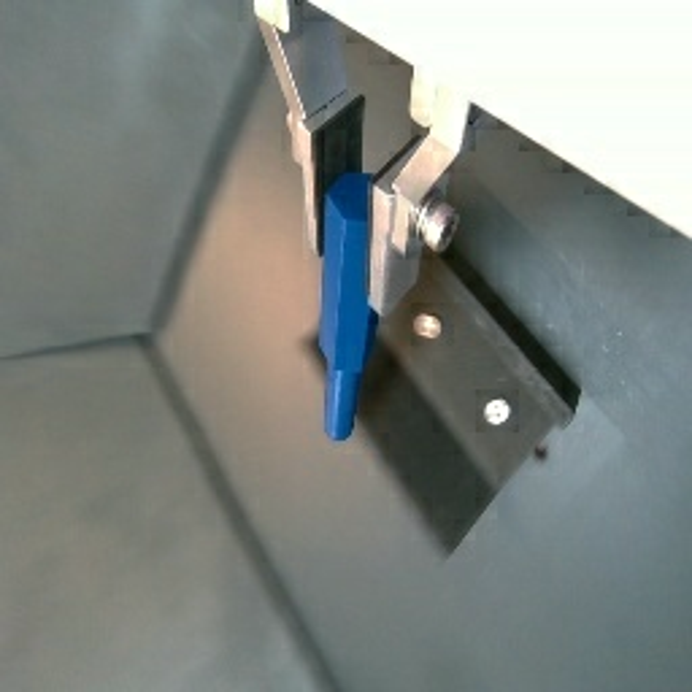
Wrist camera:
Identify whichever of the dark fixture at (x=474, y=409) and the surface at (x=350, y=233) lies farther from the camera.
the dark fixture at (x=474, y=409)
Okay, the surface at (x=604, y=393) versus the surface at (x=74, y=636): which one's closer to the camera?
the surface at (x=604, y=393)
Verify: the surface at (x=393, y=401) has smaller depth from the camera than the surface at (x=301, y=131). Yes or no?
no
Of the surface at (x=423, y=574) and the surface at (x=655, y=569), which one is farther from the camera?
the surface at (x=423, y=574)
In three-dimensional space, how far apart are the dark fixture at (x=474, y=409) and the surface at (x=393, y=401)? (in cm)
4.5 cm
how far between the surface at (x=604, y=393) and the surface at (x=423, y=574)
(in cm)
13.1 cm
